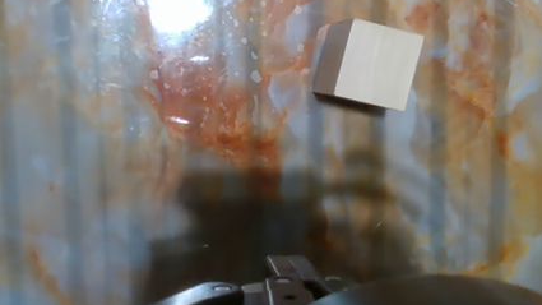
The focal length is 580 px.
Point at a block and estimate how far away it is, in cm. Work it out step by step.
Pixel: (370, 51)
Opposite edges: (322, 51), (413, 75)
Apparent size = sqrt((413 - 322)**2 + (75 - 51)**2) = 94 px
True size ~ 6.3 cm
Distance = focal length * true size / apparent size = 580 * 6.3 / 94 = 38.9 cm
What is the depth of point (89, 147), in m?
0.423
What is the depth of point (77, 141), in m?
0.423
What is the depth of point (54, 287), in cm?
43.4
